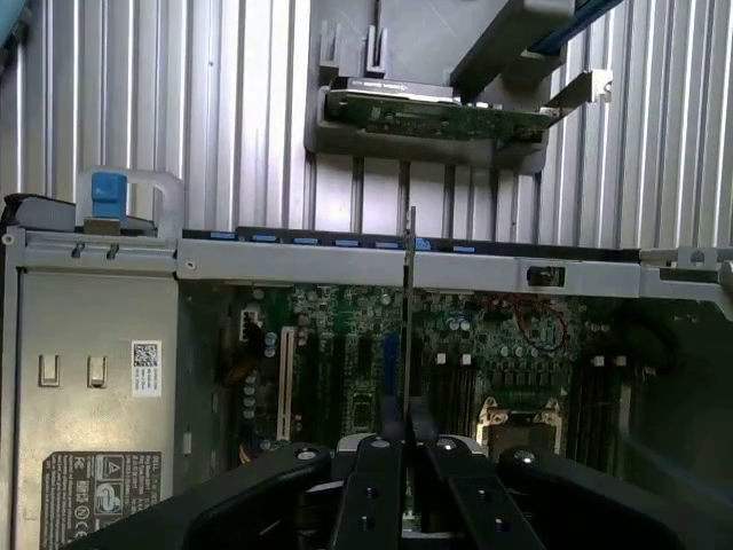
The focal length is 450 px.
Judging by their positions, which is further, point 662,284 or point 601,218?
point 601,218

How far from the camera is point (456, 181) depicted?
388mm

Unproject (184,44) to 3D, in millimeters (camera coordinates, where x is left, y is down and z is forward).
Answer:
(143, -187, 353)

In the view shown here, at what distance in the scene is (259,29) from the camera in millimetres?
361

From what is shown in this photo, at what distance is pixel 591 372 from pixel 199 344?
12.53 inches

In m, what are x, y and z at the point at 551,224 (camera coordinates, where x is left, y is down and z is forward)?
(-0.166, -0.050, 0.401)

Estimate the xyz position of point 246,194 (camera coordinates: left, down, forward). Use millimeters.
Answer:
(96, -70, 364)

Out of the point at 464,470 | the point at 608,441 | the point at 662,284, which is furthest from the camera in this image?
the point at 608,441

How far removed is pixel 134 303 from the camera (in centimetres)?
20.0

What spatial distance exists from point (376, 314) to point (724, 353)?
0.791 ft

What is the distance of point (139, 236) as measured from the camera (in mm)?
211

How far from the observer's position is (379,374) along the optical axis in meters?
0.36

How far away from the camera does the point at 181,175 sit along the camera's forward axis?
0.36m

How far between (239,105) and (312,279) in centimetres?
22.3

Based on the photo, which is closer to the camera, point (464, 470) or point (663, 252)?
point (464, 470)

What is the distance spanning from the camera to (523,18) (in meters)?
0.25

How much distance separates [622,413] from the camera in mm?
387

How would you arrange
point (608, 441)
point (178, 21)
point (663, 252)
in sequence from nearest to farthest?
point (663, 252) → point (178, 21) → point (608, 441)

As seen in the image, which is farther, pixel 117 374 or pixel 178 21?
pixel 178 21

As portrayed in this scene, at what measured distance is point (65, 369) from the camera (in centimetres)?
19.7

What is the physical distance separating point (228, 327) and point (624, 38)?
42.7cm

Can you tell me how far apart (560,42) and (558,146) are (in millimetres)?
92

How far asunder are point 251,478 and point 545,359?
338 mm
